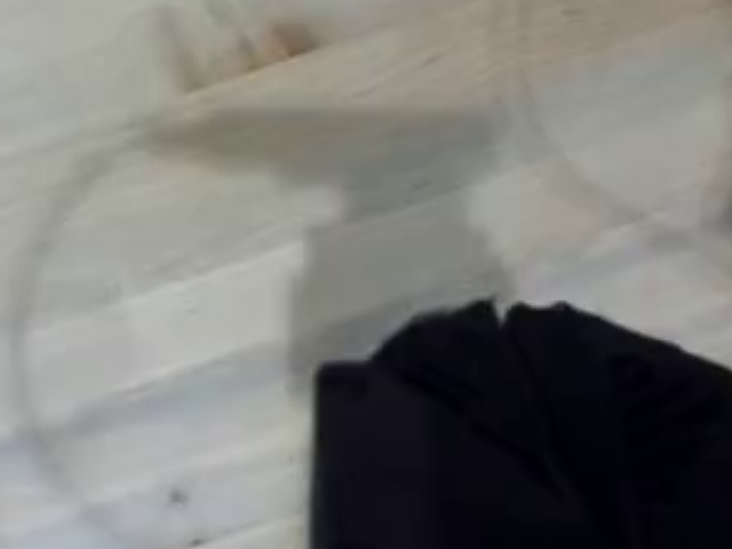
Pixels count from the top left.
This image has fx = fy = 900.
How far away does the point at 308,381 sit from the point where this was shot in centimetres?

47.9

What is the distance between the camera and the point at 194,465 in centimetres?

47.7

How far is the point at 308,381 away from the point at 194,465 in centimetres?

7.6

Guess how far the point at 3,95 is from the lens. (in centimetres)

45.2

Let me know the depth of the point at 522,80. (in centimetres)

47.6

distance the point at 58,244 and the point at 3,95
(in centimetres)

8.2

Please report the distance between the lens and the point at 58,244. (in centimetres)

46.2

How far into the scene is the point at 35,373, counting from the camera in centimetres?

46.6

